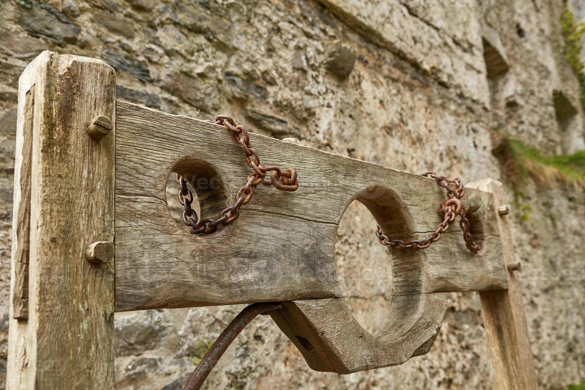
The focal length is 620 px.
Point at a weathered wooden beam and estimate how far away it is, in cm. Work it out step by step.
Location: (273, 220)
Endpoints: (118, 203), (498, 246)
Size in pixels = sqrt((498 - 118)^2 + (246 - 203)^2) = 382 px
Physical size: about 82.0 cm
Distance from the camera = focal length * physical size / size in pixels = 620 * 82.0 / 382 = 133.1 cm
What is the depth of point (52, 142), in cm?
109.7
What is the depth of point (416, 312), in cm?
167.0
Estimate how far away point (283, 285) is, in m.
1.355
